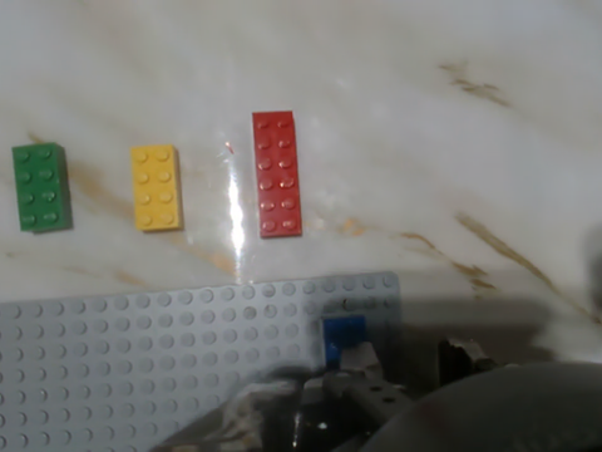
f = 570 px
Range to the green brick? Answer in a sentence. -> Its depth is about 0.217 m.
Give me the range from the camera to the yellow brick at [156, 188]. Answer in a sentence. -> It's about 0.218 m away.
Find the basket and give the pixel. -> I'd need a view that shows the basket, and this one doesn't.
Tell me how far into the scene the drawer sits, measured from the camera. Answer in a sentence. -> I don't see any drawer in this image.
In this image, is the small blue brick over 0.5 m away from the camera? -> Nope
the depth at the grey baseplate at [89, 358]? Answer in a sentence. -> The camera is 0.219 m from the grey baseplate at [89, 358].
